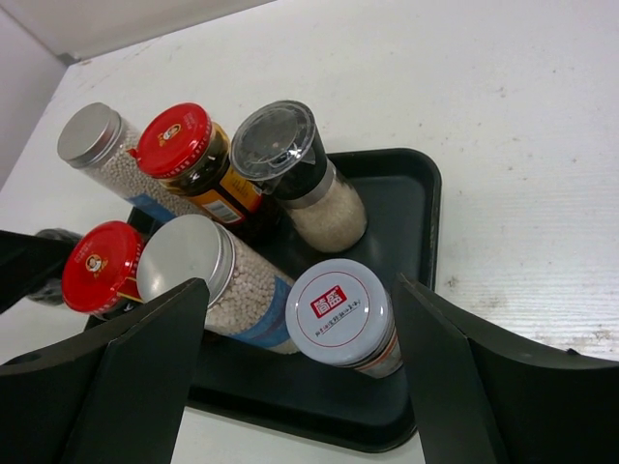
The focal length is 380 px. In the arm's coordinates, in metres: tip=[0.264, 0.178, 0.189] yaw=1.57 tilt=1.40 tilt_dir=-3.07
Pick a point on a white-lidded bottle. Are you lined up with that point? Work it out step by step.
White-lidded bottle: pixel (338, 301)
Spot straight below the gripper: (356, 331)
Gap right in the picture ≈ -0.008 m
Gap up in the picture ≈ 0.018 m
Picture right, in the arm's axes = (cos(yaw), sin(yaw)) = (cos(1.57), sin(1.57)) = (0.001, 1.000)
Picture up, in the arm's axes = (-sin(yaw), cos(yaw)) = (-1.000, 0.001)
Move = gap right × picture right + gap up × picture up = -0.008 × (0.001, 1.000) + 0.018 × (-1.000, 0.001) = (-0.018, -0.008) m
Goal = tip + move = (0.264, 0.178) + (-0.018, -0.008) = (0.246, 0.170) m
Distance to move = √((-0.018)² + (-0.008)²) = 0.01970 m
Lined up (within 0.02 m)? 0.01970 < 0.02, so yes
